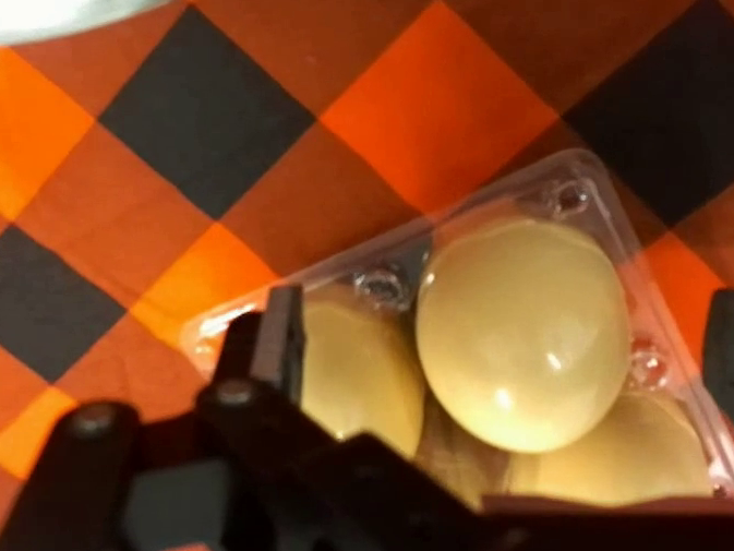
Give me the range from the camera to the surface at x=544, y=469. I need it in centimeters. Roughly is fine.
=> 17
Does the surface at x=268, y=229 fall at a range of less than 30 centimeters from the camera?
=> Yes
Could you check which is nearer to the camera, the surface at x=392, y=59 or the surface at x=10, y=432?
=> surface at x=392, y=59
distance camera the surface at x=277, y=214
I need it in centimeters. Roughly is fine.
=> 21
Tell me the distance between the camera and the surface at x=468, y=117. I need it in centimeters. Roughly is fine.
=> 19
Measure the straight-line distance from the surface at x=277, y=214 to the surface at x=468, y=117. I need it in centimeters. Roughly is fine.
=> 6
